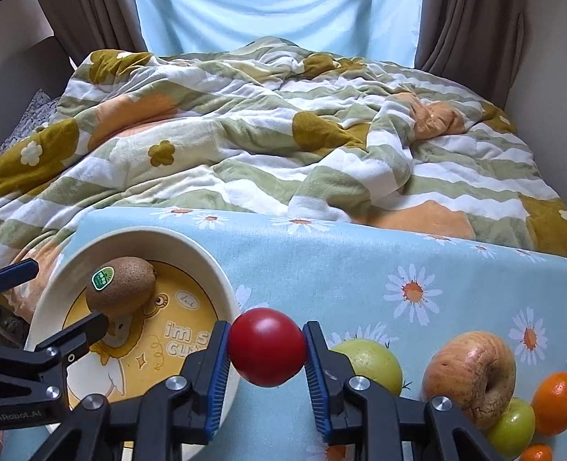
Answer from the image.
the green apple @ (369, 361) distance from the bowl @ (219, 277):
11 centimeters
depth of the rumpled quilt @ (241, 131):
60 centimeters
farther item, the kiwi @ (121, 286) vs the red round fruit @ (266, 346):
the kiwi
estimated depth of the bowl @ (219, 277):
19 centimeters
the blue daisy tablecloth @ (355, 268) depth value:
23 centimeters
which farther the green apple @ (369, 361) vs the surface at (143, 302):
the surface at (143, 302)
excess range of the surface at (131, 389) relative to the brownish apple @ (469, 373):
4 centimeters
